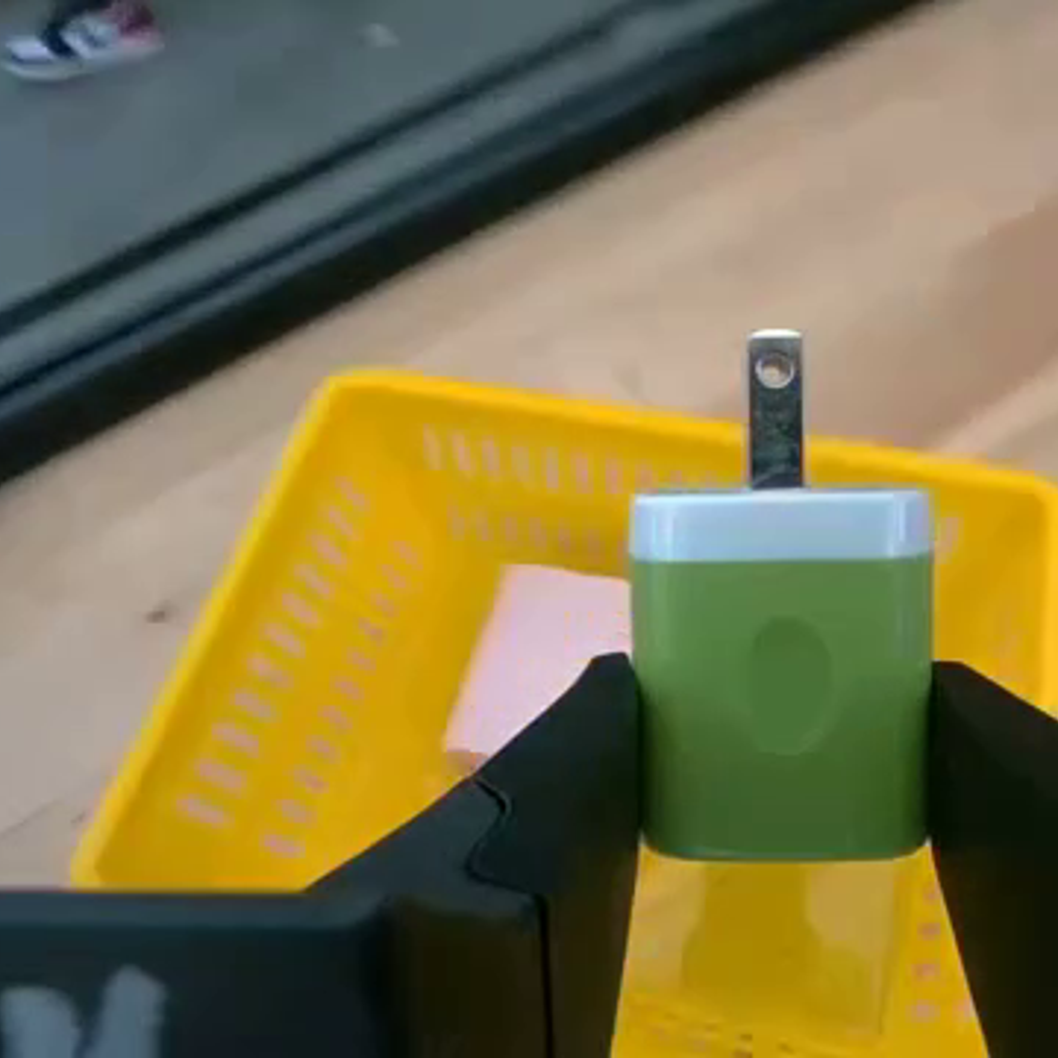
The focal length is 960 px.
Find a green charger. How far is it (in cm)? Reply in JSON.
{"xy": [780, 562], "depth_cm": 9.7}
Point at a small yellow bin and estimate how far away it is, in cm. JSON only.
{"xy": [445, 480], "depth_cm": 22.0}
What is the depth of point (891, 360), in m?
0.269
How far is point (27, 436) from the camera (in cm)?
25.7
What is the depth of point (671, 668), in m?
0.098
